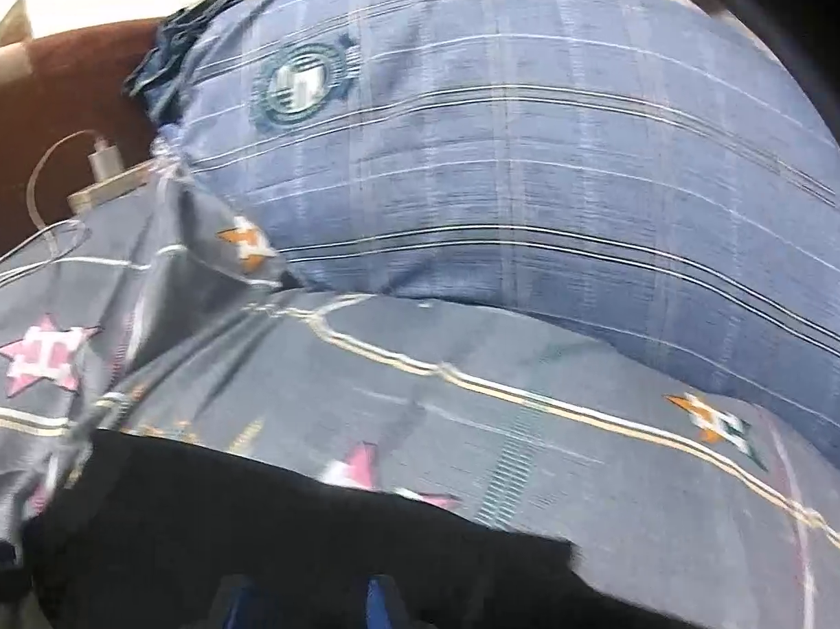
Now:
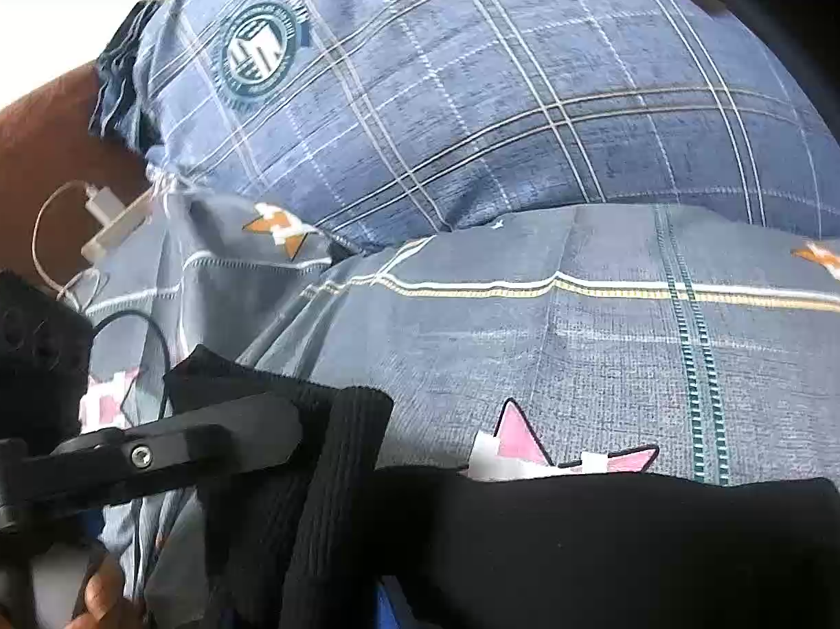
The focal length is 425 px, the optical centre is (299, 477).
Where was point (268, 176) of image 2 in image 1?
[257, 196]
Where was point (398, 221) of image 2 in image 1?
[346, 273]
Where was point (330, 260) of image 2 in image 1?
[277, 285]
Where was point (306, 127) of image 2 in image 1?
[307, 168]
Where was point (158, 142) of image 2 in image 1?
[176, 122]
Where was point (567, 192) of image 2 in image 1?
[493, 296]
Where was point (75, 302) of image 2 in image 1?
[53, 245]
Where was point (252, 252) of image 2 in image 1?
[216, 256]
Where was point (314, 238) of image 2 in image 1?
[272, 262]
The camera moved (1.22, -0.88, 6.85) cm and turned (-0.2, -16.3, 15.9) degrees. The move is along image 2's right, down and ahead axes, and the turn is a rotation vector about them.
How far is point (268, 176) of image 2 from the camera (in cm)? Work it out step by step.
Same point in image 1: (257, 196)
Lens distortion: too large to triangulate
Depth by eye ≈ 37.3 cm
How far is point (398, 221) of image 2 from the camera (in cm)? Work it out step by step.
Same point in image 1: (346, 273)
Lens distortion: too large to triangulate
Depth by eye ≈ 35.0 cm
